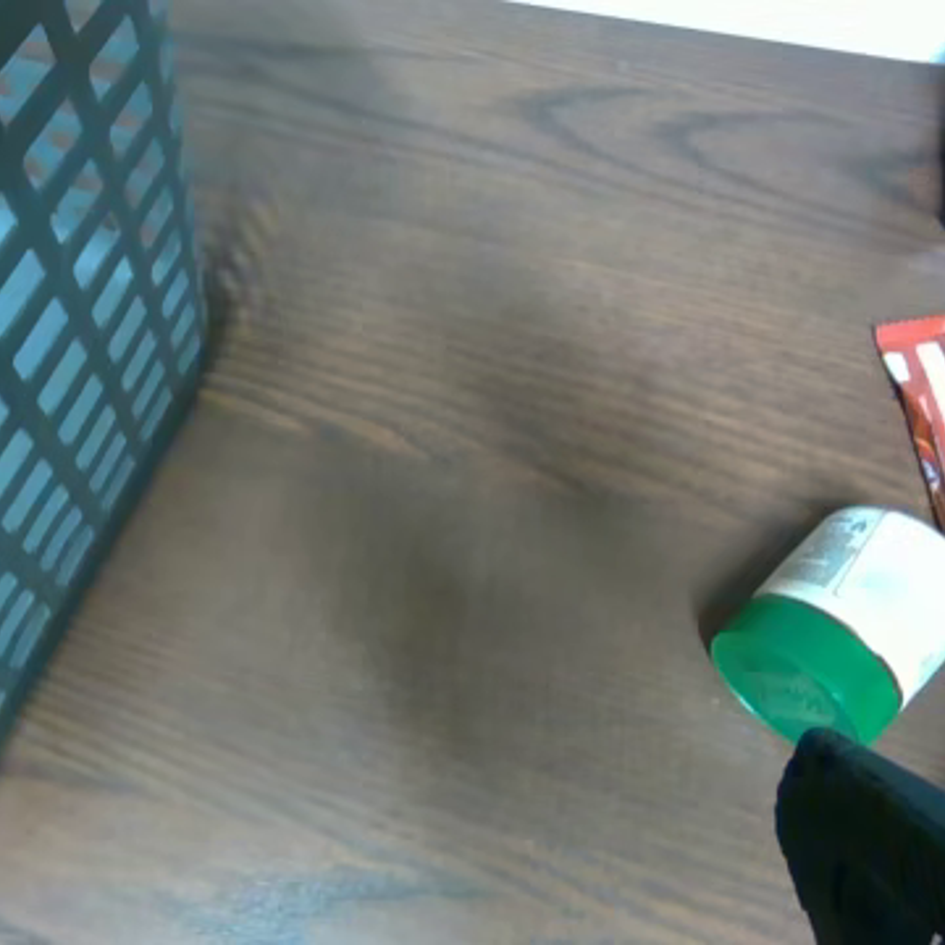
Question: Sideways distance, fingertips to the green cap in millimetres? A rough figure will do.
Answer: 159 millimeters right.

Question: What is the depth value of the green cap in millimetres? A rough figure will do.
Answer: 311 millimeters.

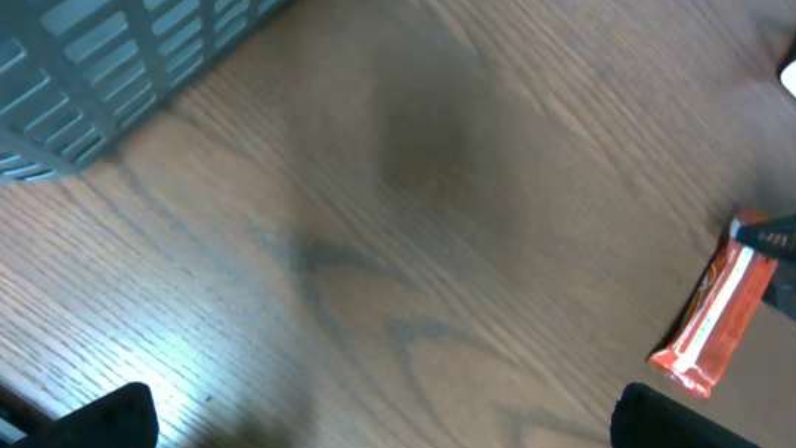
Question: Sideways distance, fingertips to the thin reddish packet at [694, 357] in millimetres? A rough figure will do.
Answer: 252 millimeters right.

Question: What is the depth value of the thin reddish packet in millimetres? A rough figure will do.
Answer: 383 millimeters.

